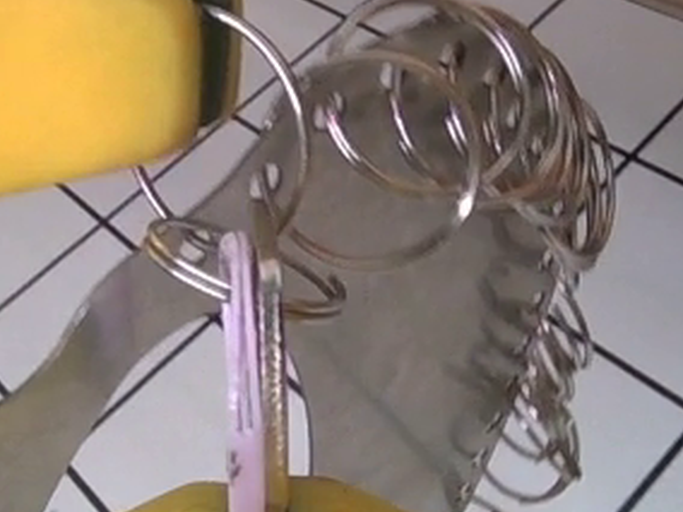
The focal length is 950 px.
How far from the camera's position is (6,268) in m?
0.519

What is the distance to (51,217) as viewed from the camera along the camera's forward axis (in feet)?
1.758

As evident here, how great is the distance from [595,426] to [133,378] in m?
0.213

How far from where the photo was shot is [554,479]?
0.401 meters

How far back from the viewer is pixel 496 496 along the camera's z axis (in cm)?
40.1

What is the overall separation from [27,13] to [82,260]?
449 mm

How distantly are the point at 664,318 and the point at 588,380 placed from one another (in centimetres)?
4.6

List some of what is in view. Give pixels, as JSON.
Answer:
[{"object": "keyring", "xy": [304, 145]}, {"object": "key", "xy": [246, 395]}]

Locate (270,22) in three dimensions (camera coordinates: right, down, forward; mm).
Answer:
(-46, -150, 603)

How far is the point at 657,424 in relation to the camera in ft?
1.339

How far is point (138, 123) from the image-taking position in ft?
0.282

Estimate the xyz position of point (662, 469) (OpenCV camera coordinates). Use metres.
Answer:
(0.126, 0.084, 0.397)

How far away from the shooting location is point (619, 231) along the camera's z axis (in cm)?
46.6

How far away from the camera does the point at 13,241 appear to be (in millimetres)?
529

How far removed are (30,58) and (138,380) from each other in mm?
395
